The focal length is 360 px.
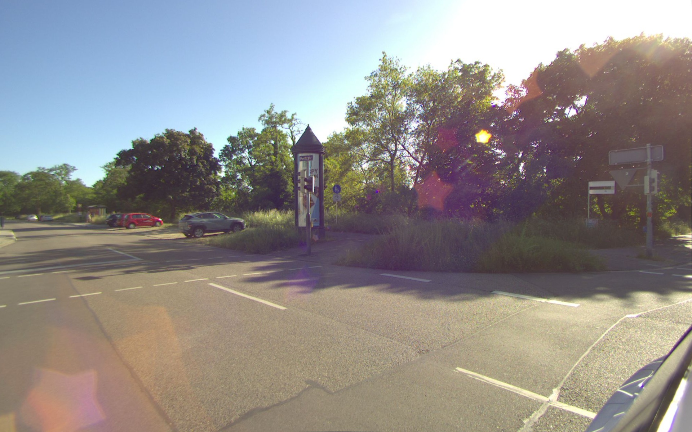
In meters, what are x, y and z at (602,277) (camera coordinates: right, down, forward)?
(6.11, 1.48, 8.37)

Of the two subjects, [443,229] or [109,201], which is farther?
[109,201]

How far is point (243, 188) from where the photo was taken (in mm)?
48916

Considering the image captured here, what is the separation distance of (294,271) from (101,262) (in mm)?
6574

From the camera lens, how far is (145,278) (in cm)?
824

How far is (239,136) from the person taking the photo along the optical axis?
52229mm

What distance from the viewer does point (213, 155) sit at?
47.5m

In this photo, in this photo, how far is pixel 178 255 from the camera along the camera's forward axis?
12766 mm

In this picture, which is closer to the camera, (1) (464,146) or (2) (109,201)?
(1) (464,146)

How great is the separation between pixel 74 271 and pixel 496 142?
71.1ft

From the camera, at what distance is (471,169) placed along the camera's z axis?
27275mm

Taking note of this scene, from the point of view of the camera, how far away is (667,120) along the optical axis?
1868 cm

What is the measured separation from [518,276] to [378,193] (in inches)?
777

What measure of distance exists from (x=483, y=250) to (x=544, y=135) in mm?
13316

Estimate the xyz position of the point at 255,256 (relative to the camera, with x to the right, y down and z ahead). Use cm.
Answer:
(-307, 152, 1277)

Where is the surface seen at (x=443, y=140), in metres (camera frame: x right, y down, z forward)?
(6.66, -4.51, 23.32)

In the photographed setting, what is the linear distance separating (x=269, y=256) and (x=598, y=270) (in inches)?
388

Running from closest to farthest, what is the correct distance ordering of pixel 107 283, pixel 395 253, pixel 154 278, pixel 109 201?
1. pixel 107 283
2. pixel 154 278
3. pixel 395 253
4. pixel 109 201

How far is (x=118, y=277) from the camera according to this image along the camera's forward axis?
860 centimetres

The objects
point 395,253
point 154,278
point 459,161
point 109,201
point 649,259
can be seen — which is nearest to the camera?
point 154,278

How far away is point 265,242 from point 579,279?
10.6 m

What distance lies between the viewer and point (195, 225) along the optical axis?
23.0 m

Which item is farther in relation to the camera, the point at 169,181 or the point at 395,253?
the point at 169,181
